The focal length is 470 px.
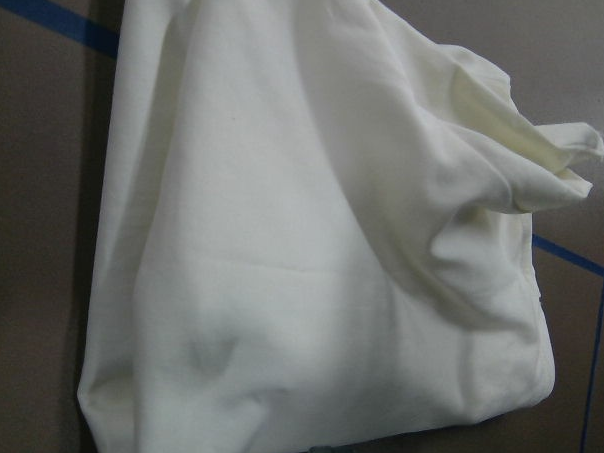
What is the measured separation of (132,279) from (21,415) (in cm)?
6.3

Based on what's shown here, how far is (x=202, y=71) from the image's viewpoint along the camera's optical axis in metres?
0.176

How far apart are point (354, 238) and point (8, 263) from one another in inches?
5.66

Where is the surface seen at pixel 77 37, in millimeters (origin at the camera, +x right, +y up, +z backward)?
(-86, 73, -177)

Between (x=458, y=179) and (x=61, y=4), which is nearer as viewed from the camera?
(x=61, y=4)

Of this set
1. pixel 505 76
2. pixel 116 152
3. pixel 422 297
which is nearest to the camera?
pixel 116 152

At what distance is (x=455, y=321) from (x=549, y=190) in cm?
9.0

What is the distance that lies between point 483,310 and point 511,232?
0.075 m

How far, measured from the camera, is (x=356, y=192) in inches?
8.77

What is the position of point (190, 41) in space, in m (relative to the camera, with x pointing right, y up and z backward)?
(-0.043, 0.071, -0.177)

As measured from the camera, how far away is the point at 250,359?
0.188 m

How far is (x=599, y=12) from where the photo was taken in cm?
46.1

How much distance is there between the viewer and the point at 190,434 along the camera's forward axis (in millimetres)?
181

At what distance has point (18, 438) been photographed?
169 mm

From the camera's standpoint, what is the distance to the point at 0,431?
16.6 centimetres

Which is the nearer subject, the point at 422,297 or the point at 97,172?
the point at 97,172

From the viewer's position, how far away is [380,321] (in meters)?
0.237

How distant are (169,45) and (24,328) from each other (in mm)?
119

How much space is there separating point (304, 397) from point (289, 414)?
1.1 cm

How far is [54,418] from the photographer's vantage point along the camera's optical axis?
17.6 cm

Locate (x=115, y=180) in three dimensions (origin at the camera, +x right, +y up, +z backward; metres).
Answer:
(-0.068, 0.017, -0.170)

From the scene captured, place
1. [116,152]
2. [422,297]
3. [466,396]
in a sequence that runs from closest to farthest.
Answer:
[116,152]
[422,297]
[466,396]

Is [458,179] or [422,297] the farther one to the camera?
[422,297]
